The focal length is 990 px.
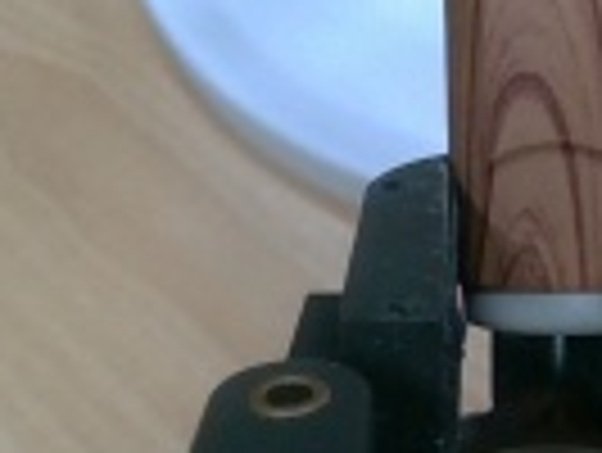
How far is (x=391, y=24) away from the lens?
0.198m

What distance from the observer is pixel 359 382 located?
74 mm

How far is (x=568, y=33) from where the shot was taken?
9.1 centimetres

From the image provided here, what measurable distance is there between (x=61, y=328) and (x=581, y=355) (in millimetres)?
121

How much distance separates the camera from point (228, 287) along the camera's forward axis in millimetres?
188

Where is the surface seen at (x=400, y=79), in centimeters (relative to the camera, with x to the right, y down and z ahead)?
(2.0, -2.9, 19.1)

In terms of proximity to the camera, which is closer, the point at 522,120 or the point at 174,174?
the point at 522,120

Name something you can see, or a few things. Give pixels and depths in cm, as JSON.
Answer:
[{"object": "ladle", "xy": [559, 11], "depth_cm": 9.1}]

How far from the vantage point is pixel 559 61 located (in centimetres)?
9.2

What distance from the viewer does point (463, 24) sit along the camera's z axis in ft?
0.311

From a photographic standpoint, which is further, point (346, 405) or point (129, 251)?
point (129, 251)

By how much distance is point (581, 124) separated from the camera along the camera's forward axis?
9.2 centimetres

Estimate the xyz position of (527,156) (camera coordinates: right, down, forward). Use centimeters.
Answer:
(2.2, -0.7, 9.3)

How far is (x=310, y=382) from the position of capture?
0.075 m

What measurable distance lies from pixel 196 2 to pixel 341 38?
3.1 cm

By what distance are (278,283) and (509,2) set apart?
0.336 feet

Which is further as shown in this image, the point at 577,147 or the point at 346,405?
the point at 577,147

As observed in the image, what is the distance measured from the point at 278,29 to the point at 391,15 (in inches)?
0.90
